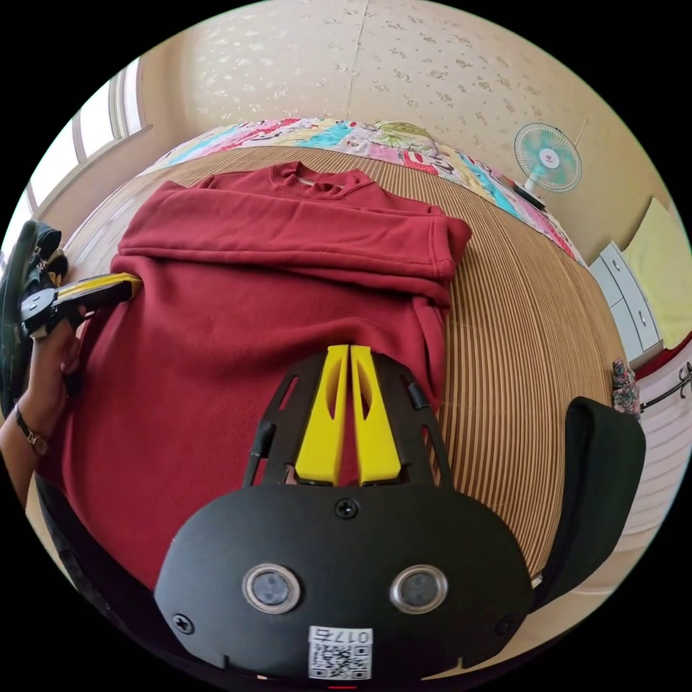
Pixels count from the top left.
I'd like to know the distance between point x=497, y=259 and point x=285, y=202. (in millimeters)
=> 406 mm
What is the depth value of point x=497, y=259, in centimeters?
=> 31.1 cm
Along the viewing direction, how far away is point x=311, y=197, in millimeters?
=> 301 mm
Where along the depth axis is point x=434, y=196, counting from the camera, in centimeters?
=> 38.5 cm
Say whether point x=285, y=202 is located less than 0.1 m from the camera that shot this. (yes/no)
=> no
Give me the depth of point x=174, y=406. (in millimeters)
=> 144 mm
